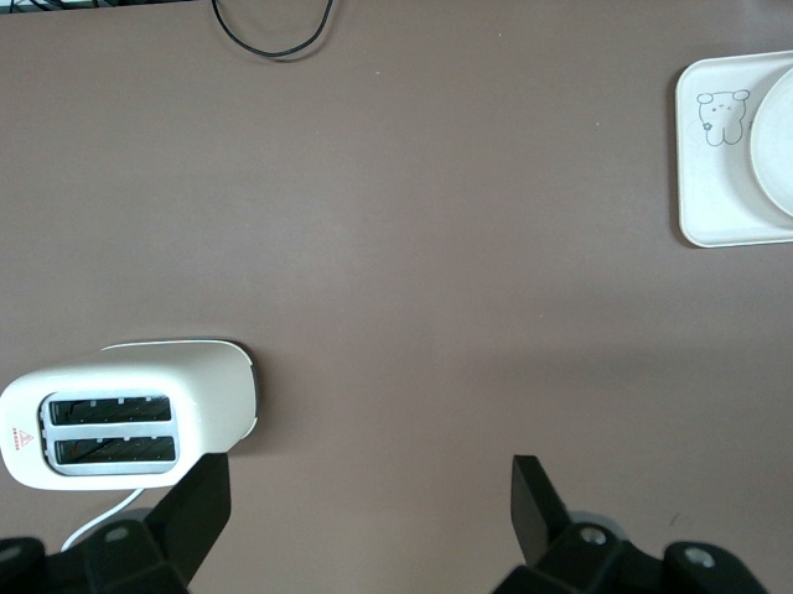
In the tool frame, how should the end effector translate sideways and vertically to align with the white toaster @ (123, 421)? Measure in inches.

Move the gripper 10.9 in to the left and 3.5 in down.

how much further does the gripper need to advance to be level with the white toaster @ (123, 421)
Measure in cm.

The white toaster @ (123, 421) is 32.1 cm ahead.

